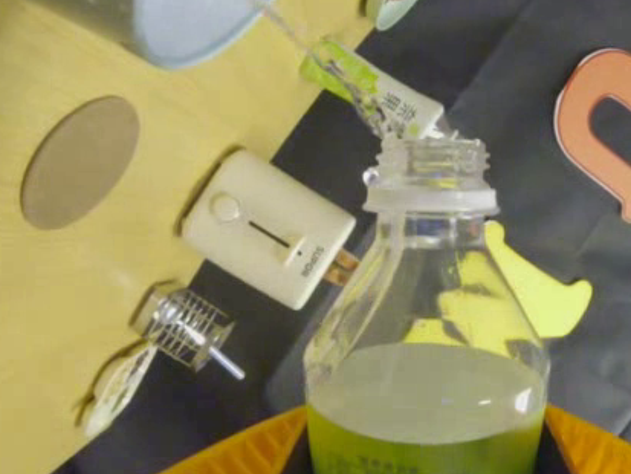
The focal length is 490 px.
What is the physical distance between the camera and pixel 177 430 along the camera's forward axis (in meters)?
0.809

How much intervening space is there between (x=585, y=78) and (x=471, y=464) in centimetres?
87.7

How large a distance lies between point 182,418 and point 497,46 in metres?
0.928

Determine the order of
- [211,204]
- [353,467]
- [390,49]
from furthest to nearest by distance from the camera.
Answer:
[390,49], [211,204], [353,467]

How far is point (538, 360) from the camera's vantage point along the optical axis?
104 mm

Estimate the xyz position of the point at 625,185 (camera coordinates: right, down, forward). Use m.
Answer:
(0.565, -0.105, 0.773)

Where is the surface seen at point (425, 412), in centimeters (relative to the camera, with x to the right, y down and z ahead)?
(2.1, 4.3, 9.7)

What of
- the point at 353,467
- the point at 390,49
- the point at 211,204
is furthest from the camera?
the point at 390,49

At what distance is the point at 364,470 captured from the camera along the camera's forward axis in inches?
3.96

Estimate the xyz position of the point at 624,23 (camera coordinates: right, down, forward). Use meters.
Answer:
(0.570, -0.475, 0.722)

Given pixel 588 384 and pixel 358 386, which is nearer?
pixel 358 386

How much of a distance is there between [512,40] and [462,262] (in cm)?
80.4

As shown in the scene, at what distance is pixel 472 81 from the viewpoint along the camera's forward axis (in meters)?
0.752

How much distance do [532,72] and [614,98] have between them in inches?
7.03

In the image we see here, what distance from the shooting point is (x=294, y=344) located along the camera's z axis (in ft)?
2.598

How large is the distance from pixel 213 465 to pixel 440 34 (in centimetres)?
81.2

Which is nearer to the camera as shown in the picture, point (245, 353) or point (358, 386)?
point (358, 386)

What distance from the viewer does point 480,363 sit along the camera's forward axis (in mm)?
99

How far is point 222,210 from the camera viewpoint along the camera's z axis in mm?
500

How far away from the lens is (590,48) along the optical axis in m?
0.735

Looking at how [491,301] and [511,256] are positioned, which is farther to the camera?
[511,256]

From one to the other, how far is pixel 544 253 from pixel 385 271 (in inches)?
30.60

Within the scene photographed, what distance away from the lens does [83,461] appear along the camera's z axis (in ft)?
2.655
